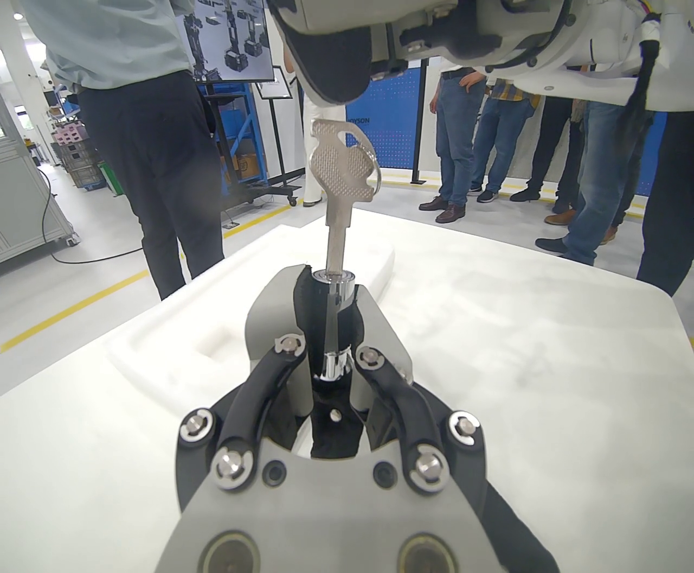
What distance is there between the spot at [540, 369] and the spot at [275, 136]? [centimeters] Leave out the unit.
324.1

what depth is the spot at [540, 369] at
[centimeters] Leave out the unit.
25.2

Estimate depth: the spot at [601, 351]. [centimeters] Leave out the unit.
26.4

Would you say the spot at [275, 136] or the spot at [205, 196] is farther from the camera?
spot at [275, 136]

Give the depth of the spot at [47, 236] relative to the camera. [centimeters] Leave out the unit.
206.8

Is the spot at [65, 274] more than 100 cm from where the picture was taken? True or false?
True.

